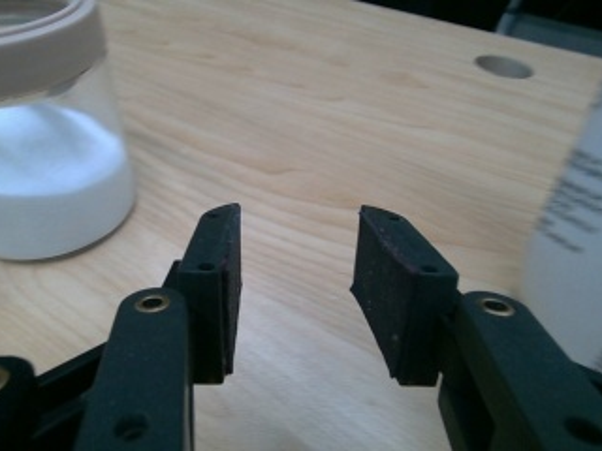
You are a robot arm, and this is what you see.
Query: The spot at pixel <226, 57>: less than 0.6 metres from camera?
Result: Yes
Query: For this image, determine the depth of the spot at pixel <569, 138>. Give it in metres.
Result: The depth is 0.292 metres.
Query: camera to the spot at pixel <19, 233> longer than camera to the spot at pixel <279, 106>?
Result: No
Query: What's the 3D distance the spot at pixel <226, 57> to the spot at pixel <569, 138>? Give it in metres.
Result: 0.260 metres
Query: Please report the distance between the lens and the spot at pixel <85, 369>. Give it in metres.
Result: It's 0.066 metres away.
